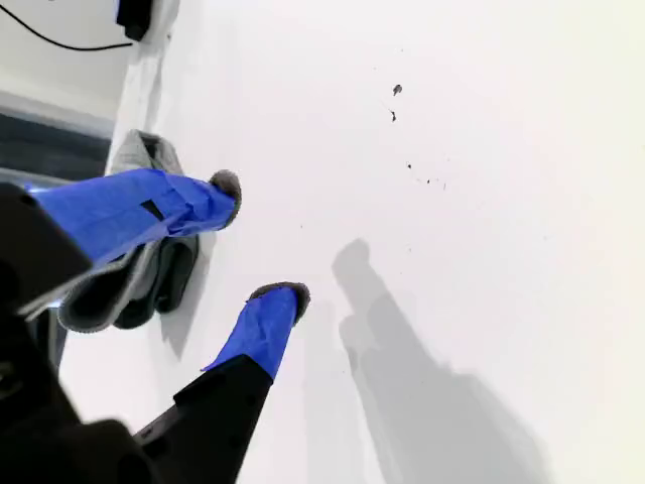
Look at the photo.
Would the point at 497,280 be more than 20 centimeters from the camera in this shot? No.
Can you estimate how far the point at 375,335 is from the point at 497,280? 4.5 centimeters.
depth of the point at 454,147 12.4 centimeters.
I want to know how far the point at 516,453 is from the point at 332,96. 13.0 centimeters.
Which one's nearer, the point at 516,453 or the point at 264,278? The point at 516,453.
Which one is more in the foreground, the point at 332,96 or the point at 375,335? The point at 375,335.
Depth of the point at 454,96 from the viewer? 12.5 centimeters.
